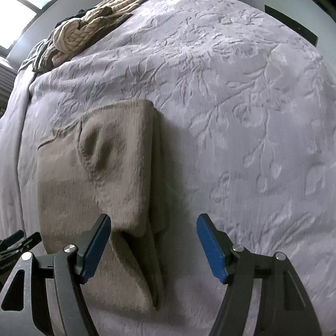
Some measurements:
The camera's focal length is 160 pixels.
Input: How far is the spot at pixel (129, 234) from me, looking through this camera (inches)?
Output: About 5.6 inches from the camera.
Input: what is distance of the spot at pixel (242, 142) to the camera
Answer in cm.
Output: It's about 14.7 centimetres away.
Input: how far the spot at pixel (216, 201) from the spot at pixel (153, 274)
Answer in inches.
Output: My estimate is 3.9 inches.
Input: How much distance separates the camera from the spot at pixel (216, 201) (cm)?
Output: 14.7 centimetres, roughly.
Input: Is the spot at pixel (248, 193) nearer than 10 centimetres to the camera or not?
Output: Nope
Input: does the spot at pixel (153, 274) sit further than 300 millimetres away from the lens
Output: Nope
